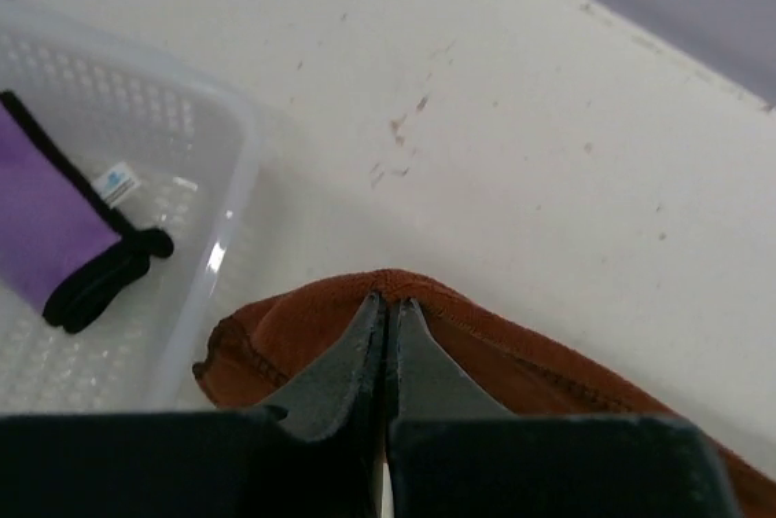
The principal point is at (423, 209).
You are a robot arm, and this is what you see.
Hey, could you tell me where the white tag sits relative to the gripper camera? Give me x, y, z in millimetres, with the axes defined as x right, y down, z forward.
(-199, -17, 344)
